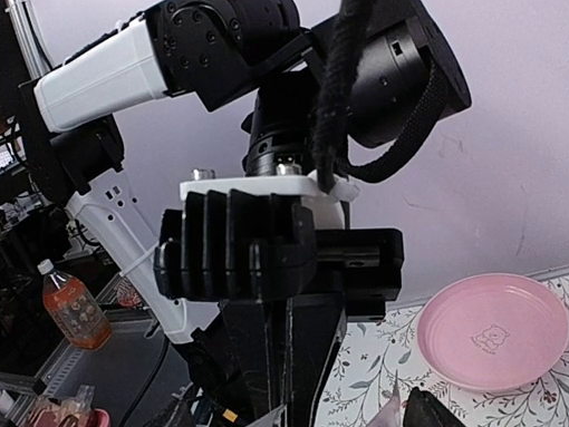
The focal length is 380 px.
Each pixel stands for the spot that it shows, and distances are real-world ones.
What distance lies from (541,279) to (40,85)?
26.69 inches

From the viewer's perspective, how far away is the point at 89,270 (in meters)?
1.132

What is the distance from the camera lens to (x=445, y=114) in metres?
0.164

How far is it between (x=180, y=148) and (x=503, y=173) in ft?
1.584

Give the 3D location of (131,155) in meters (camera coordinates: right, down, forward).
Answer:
(-0.255, -0.097, 0.595)

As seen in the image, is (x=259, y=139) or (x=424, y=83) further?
(x=259, y=139)

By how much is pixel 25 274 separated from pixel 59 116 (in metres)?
3.332

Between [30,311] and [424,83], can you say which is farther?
[30,311]

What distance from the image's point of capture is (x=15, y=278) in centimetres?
258.6

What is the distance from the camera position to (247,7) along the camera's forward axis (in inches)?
6.91

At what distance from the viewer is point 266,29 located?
18.8cm

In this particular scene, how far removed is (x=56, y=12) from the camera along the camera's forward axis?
0.491m

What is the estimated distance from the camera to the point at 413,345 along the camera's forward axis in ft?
1.504

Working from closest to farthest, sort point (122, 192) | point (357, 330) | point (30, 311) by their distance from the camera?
point (122, 192), point (357, 330), point (30, 311)

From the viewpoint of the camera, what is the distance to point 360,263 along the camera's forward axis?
15.9 centimetres

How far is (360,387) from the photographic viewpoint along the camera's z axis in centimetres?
42.7

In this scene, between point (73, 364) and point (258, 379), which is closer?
point (258, 379)

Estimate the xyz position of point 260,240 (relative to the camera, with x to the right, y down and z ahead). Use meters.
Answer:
(-0.005, 0.006, 0.078)

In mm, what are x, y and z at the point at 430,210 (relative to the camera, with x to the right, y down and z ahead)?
(213, -5, 529)

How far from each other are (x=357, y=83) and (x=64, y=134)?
28.9 centimetres

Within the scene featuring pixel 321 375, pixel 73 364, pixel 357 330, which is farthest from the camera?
pixel 73 364

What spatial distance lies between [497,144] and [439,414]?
0.485 meters

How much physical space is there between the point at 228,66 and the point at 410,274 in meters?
0.499
